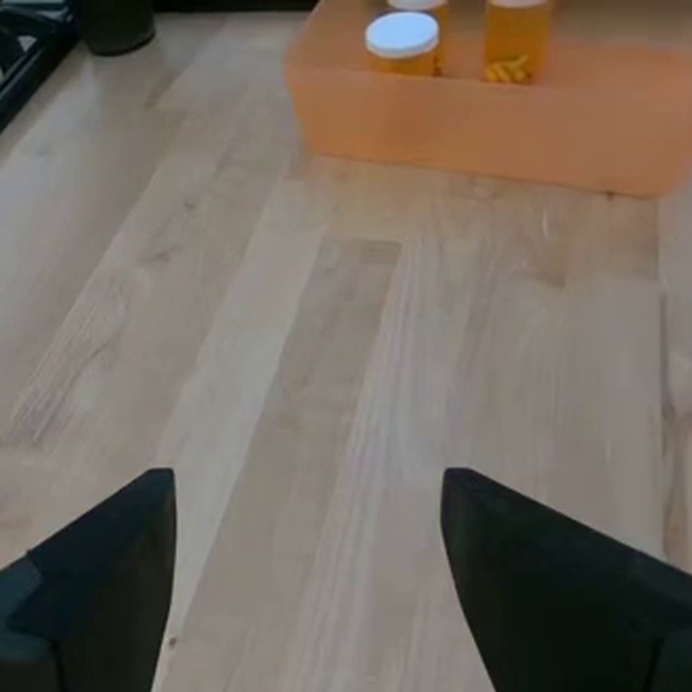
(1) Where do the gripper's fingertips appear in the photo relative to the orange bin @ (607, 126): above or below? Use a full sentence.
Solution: In the photo, the gripper's fingertips are below the orange bin @ (607, 126).
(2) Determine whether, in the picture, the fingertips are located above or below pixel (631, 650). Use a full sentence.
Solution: The fingertips appear above pixel (631, 650) in the picture.
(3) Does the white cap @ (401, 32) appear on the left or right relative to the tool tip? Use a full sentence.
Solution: Relative to my fingers, the white cap @ (401, 32) is on my right.
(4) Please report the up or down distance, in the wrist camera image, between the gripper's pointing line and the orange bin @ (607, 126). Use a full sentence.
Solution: In the gripper frame, the vertical correction needed to align with the orange bin @ (607, 126) is 0.061 m up.
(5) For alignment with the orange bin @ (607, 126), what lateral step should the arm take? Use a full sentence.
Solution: Relative to the jaws, the side-to-side position of the orange bin @ (607, 126) is 0.184 m right.
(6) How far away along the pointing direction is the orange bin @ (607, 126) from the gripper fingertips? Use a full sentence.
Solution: Counting only the direction the gripper points, the orange bin @ (607, 126) is ahead of the jaw tips by 0.299 m.
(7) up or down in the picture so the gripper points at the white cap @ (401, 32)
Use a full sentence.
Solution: For pointing at the white cap @ (401, 32), the required shift in the wrist image is up.
